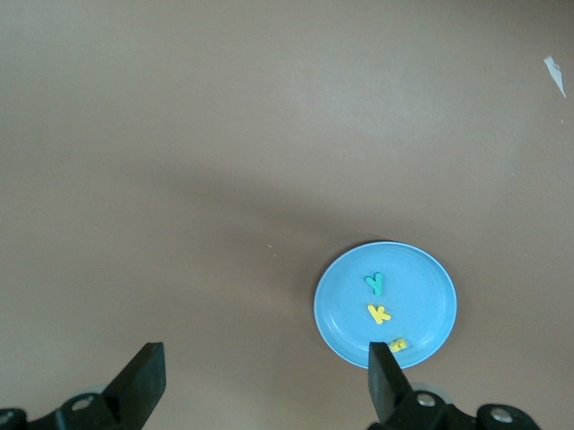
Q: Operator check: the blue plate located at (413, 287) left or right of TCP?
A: Right, as far as I can tell.
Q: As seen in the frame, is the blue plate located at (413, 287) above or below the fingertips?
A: The blue plate located at (413, 287) appears above the fingertips in the frame.
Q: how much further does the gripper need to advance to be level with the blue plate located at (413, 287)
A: Close to 32.7 centimeters.
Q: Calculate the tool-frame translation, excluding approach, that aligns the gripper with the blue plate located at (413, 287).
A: It's 18.7 centimeters right and 6.4 centimeters down.
